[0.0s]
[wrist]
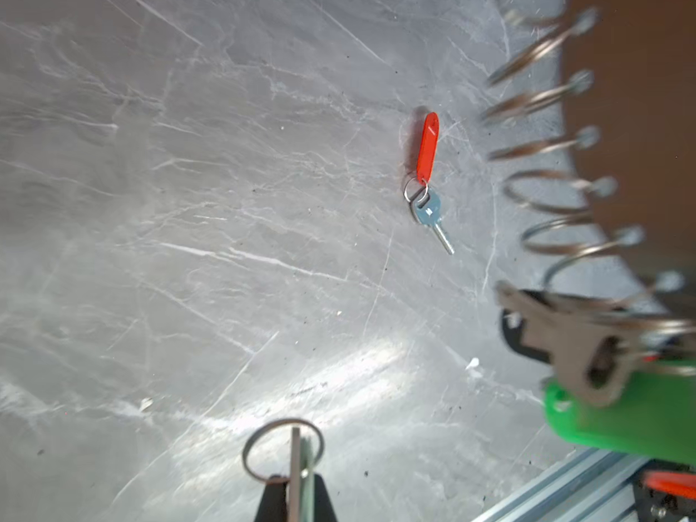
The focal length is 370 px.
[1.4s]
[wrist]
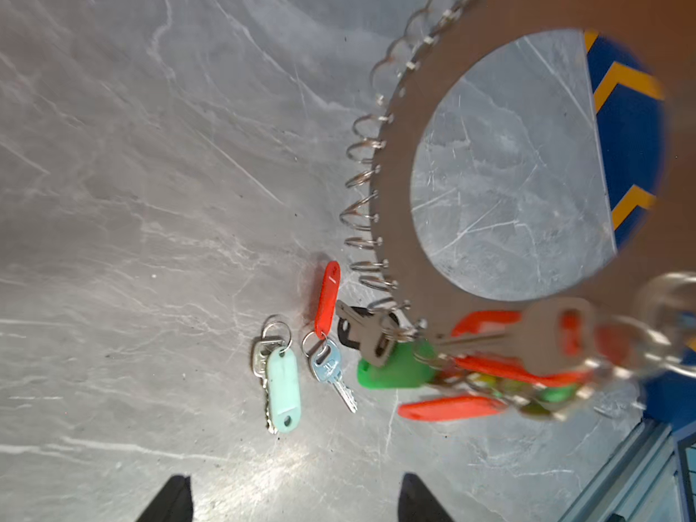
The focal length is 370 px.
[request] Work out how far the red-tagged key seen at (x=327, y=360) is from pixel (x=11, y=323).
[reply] Pixel (x=11, y=323) lies at a distance from the red-tagged key seen at (x=327, y=360) of about 17.1 cm.
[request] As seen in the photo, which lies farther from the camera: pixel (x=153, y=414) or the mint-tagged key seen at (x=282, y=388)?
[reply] Of pixel (x=153, y=414) and the mint-tagged key seen at (x=282, y=388), the one farther from the camera is the mint-tagged key seen at (x=282, y=388).
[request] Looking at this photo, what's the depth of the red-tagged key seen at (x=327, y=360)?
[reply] The distance from the camera to the red-tagged key seen at (x=327, y=360) is 24.6 cm.
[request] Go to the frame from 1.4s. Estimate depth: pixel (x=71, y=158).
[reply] The camera sees pixel (x=71, y=158) at a depth of 16.6 cm.
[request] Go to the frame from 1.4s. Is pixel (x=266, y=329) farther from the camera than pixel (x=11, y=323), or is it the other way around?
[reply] For pixel (x=266, y=329) versus pixel (x=11, y=323), the deeper object is pixel (x=266, y=329).
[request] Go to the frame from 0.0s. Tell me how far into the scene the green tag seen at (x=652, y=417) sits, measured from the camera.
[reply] The scene depth at the green tag seen at (x=652, y=417) is 7.8 cm.
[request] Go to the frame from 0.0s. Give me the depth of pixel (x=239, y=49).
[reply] Seen from the camera, pixel (x=239, y=49) lies at a depth of 23.3 cm.
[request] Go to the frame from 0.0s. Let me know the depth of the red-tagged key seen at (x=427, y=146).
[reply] The camera is separated from the red-tagged key seen at (x=427, y=146) by 28.4 cm.
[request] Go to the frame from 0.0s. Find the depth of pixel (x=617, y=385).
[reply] Pixel (x=617, y=385) appears at a camera distance of 8.0 cm.
